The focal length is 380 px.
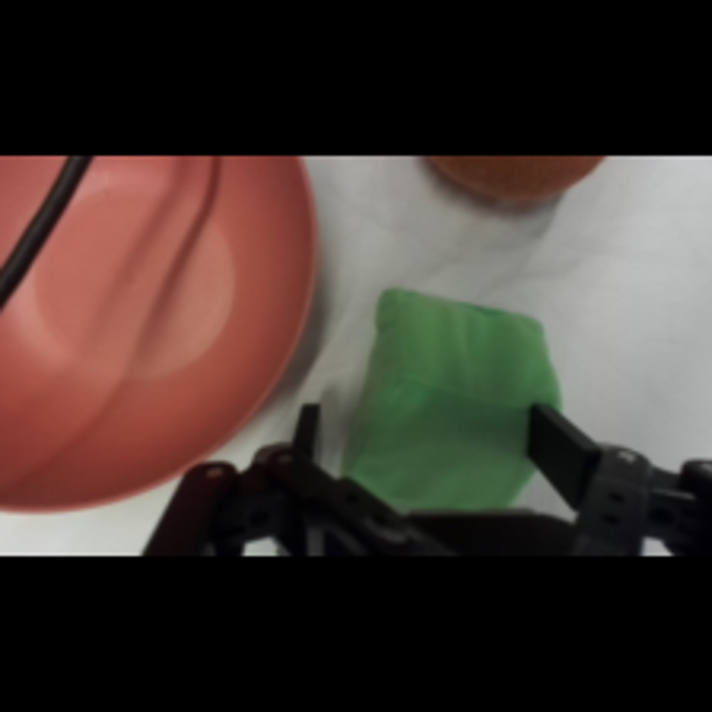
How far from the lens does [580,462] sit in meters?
0.11

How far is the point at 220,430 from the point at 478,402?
9.3 centimetres

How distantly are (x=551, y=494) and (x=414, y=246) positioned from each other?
0.14 m

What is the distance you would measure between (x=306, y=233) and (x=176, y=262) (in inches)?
3.27

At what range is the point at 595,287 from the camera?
0.649 feet

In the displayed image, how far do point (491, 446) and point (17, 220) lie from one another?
0.23 metres

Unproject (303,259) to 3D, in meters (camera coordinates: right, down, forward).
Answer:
(-0.019, -0.036, 0.137)

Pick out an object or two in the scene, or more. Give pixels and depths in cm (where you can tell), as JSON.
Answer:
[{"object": "small solid green wedge-shaped block", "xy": [452, 402], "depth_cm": 14.4}, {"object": "dark cable", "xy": [49, 224]}, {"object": "white counter", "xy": [637, 303], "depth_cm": 19.9}, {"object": "round shallow salmon-pink bowl", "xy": [135, 325], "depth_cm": 18.0}]

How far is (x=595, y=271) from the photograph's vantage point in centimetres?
19.8

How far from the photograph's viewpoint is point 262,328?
16.2 centimetres

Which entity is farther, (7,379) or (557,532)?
(7,379)

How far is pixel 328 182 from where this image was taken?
189 mm

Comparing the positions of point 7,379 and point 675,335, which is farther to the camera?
point 675,335

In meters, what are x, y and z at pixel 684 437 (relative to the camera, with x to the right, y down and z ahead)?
(0.171, 0.040, 0.201)

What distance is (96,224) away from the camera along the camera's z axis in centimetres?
17.9

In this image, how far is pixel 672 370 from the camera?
0.20m

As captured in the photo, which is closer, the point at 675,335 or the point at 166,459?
the point at 166,459

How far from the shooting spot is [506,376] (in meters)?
0.15
